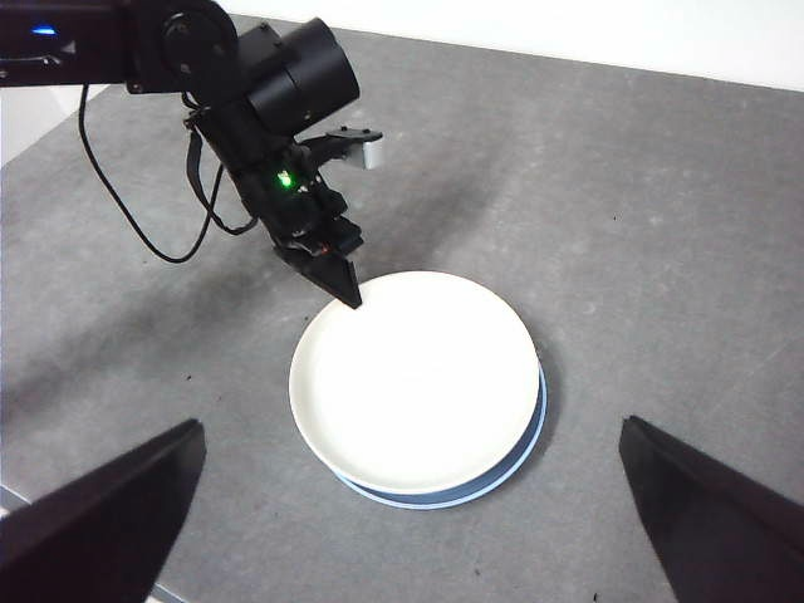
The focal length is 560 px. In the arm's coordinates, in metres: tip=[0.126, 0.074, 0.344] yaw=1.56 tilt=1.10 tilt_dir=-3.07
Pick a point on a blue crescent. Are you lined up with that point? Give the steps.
Blue crescent: pixel (521, 452)
Going straight down, the gripper lands: below the image
Gap right in the image ≈ 0.039 m
Gap up in the image ≈ 0.144 m
Image right, in the arm's axes = (cos(yaw), sin(yaw)) = (cos(1.56), sin(1.56)) = (0.011, 1.000)
Image up, in the arm's axes = (-sin(yaw), cos(yaw)) = (-1.000, 0.011)
Move = gap right × image right + gap up × image up = 0.039 × (0.011, 1.000) + 0.144 × (-1.000, 0.011) = (-0.144, 0.041) m
New position = tip + move = (0.126, 0.074) + (-0.144, 0.041) = (-0.018, 0.115) m
Length of the move = √((-0.144)² + 0.041²) = 0.150 m
Lined up (within 0.02 m)? 0.150 ≥ 0.02, so no
